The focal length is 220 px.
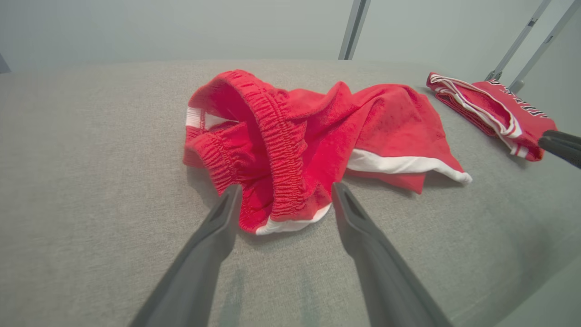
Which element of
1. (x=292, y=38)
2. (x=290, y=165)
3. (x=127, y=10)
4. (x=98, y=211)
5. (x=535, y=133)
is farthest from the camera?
(x=292, y=38)

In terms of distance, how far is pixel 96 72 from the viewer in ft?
1.021

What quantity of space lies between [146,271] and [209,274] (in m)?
0.108

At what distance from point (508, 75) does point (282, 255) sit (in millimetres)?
1579

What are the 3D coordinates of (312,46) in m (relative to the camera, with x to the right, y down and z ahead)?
(0.076, -0.394, 0.769)

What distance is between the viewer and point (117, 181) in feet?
0.596

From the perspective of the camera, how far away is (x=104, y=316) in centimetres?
12.3

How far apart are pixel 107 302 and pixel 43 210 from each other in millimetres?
92

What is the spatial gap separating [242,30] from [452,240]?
711 mm

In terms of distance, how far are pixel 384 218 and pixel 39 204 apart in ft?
0.906

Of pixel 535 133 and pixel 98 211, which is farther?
pixel 535 133

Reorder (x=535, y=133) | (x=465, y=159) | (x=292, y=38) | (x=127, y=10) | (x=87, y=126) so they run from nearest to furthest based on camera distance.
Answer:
(x=87, y=126)
(x=465, y=159)
(x=535, y=133)
(x=127, y=10)
(x=292, y=38)

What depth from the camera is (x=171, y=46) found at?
0.625m

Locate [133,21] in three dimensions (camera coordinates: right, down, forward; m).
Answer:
(-0.394, -0.356, 0.560)

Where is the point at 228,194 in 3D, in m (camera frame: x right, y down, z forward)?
(-0.026, 0.013, 0.095)

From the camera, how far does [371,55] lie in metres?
0.874

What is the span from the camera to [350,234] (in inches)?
3.07

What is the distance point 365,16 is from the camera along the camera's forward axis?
2.514 feet

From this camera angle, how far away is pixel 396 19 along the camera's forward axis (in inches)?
31.81

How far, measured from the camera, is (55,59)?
21.50 inches

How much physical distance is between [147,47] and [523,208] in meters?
0.835

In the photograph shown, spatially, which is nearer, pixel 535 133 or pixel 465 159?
pixel 465 159
